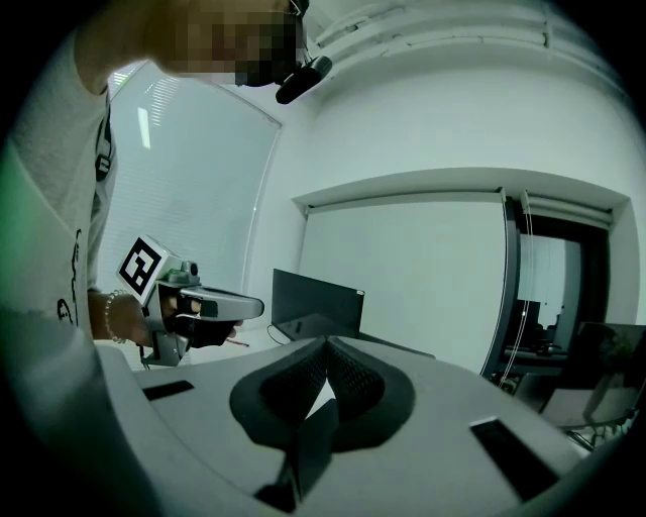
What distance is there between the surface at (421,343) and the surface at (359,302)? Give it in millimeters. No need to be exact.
Straight line: 485mm.
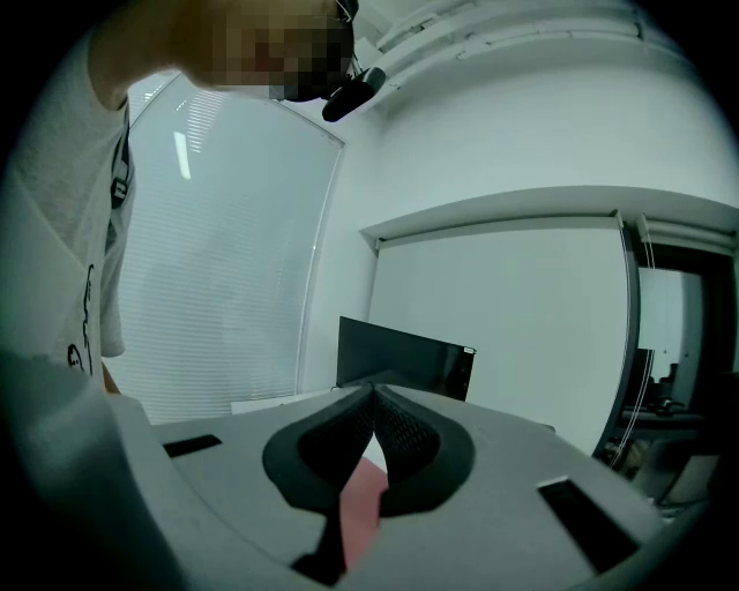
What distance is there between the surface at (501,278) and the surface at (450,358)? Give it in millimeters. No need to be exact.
Straight line: 480mm.
